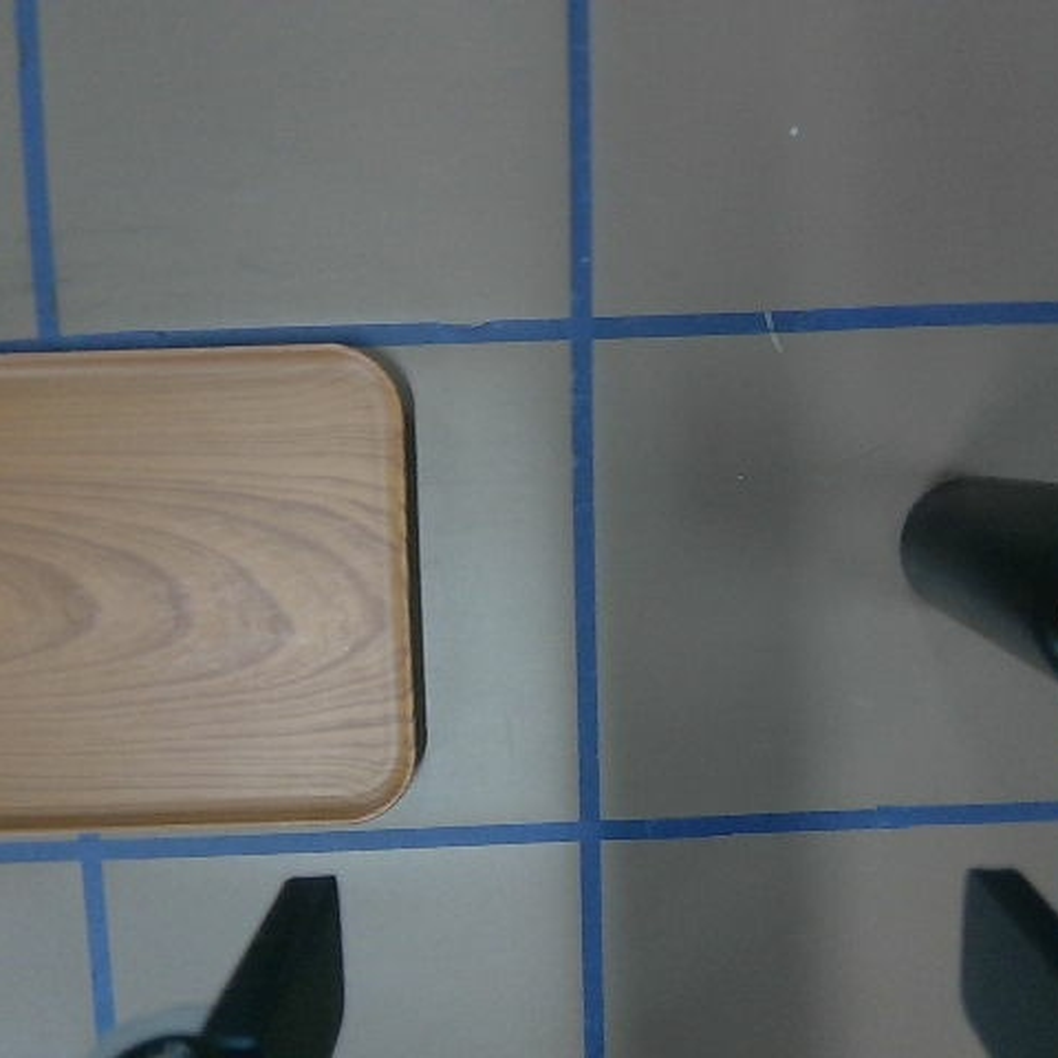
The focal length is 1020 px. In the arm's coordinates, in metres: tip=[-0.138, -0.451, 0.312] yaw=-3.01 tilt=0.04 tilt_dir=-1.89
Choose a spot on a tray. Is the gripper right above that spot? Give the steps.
Tray: pixel (135, 571)
Going straight down, the gripper lands at: (586, 599)
Gap right in the image ≈ -0.211 m
Gap up in the image ≈ 0.018 m
Image right, in the arm's axes = (cos(yaw), sin(yaw)) = (cos(-3.01), sin(-3.01)) = (-0.991, -0.131)
Image up, in the arm's axes = (-sin(yaw), cos(yaw)) = (0.131, -0.991)
Move = gap right · image right + gap up · image up = -0.211 · (-0.991, -0.131) + 0.018 · (0.131, -0.991) = (0.211, 0.010) m
New position = tip + move = (-0.138, -0.451) + (0.211, 0.010) = (0.073, -0.441) m
Length of the move = √(0.211² + 0.010²) = 0.211 m
Lined up (within 0.02 m)? 0.211 ≥ 0.02, so no
